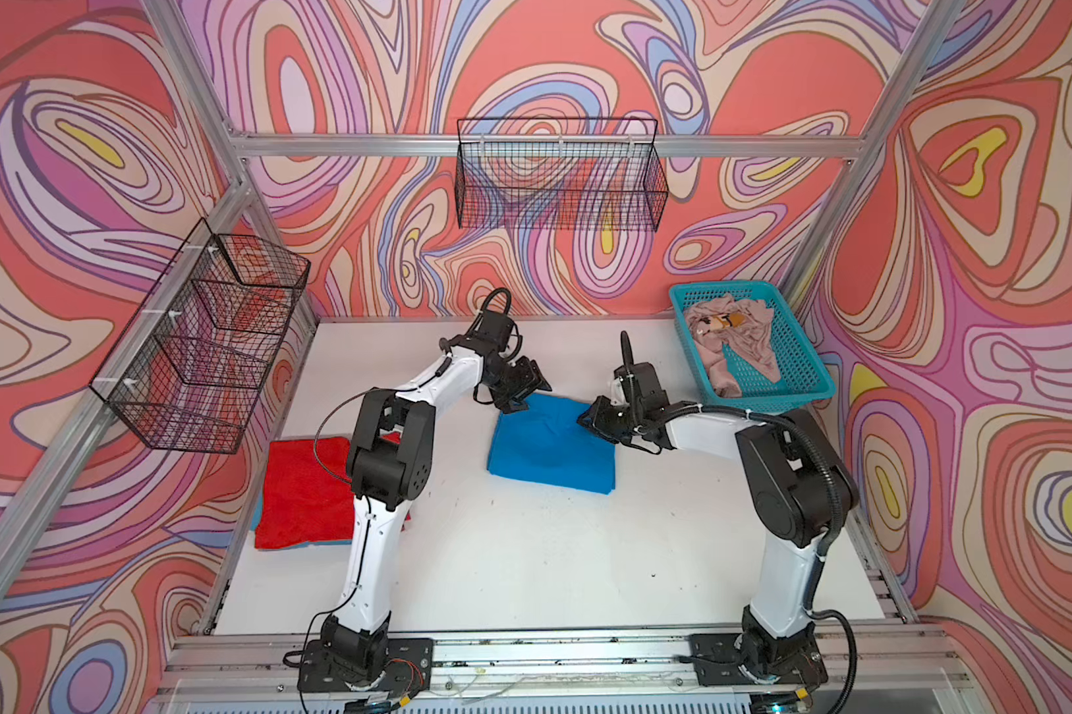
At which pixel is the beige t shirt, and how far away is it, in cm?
(745, 326), 116.8 cm
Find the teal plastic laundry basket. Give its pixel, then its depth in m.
(748, 346), 1.175 m
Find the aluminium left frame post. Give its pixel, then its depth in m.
(84, 431), 0.585 m
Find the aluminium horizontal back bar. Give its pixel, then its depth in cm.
(243, 146), 90.7 cm
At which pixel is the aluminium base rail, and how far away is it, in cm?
(481, 686), 73.8 cm
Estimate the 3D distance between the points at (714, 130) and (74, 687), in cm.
129.5
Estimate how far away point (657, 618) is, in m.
0.832
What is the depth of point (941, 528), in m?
0.776
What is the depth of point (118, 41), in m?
0.699
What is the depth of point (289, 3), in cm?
77.3
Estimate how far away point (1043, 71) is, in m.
0.623
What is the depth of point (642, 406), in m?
0.804
